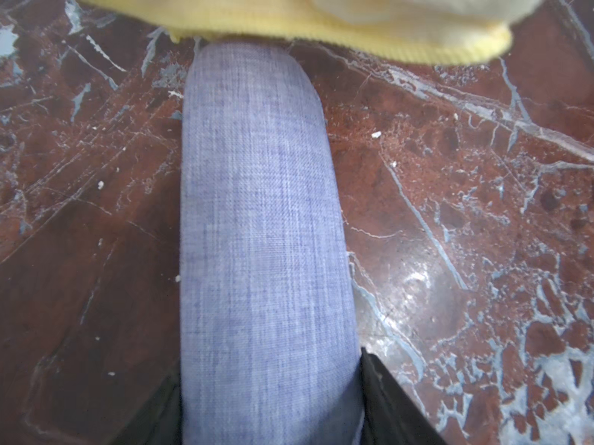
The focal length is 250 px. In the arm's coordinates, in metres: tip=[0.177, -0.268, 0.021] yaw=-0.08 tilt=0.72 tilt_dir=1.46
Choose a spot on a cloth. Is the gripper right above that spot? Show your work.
Cloth: at (272, 381)
Where the gripper would land: (280, 368)
Error right in the image: about -0.003 m
Error up in the image: about 0.004 m
Image right, in the arm's axes = (cos(yaw), sin(yaw)) = (cos(-0.08), sin(-0.08)) = (0.997, -0.080)
Image up, in the arm's axes = (-sin(yaw), cos(yaw)) = (0.080, 0.997)
Move = error right * image right + error up * image up = -0.003 * (0.997, -0.080) + 0.004 * (0.080, 0.997) = (-0.003, 0.004) m
New position = tip + move = (0.177, -0.268) + (-0.003, 0.004) = (0.174, -0.264) m
Distance to move = sqrt((-0.003)^2 + 0.004^2) = 0.005 m
Lined up (within 0.02 m)? 0.005 < 0.02, so yes
